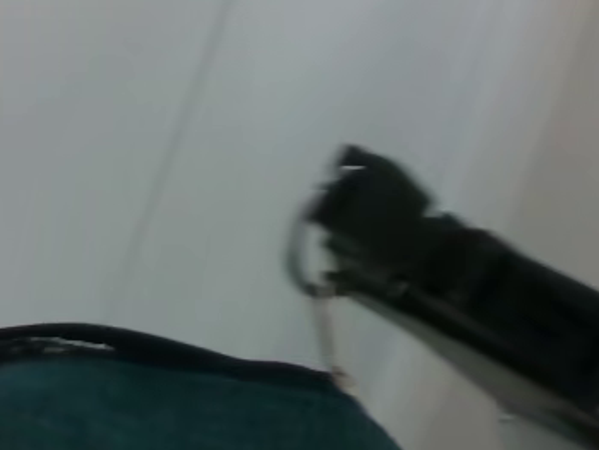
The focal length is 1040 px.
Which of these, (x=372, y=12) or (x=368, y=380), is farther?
(x=368, y=380)

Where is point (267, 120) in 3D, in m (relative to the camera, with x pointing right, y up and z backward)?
(-0.025, 0.081, -0.814)

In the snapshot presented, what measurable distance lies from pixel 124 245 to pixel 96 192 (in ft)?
0.19

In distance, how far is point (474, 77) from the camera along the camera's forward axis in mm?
1211

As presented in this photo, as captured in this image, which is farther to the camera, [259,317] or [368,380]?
[368,380]

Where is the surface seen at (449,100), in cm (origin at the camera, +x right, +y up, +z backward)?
(16.1, 13.5, -116.0)

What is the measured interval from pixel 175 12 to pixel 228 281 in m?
0.26

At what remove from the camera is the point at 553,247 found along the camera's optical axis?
1471 mm

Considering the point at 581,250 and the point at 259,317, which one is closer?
the point at 259,317

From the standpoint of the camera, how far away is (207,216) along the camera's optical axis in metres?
0.78

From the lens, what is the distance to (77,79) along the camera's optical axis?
0.59m

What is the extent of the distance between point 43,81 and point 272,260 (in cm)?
37.3

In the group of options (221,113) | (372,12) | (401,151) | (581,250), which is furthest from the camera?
(581,250)

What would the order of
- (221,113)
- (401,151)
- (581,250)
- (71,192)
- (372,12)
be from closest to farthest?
(71,192)
(221,113)
(372,12)
(401,151)
(581,250)

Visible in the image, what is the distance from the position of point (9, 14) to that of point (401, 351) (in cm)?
86.1

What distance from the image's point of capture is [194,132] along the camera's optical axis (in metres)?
0.72

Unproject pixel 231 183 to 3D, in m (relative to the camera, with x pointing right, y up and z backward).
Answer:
(-0.052, 0.032, -0.796)

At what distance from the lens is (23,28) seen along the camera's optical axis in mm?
541

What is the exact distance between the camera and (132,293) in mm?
720

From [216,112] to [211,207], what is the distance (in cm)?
7.7

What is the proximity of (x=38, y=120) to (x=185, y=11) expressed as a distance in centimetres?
14.1

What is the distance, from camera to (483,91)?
1.25 meters

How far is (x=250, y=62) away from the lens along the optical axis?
761 mm
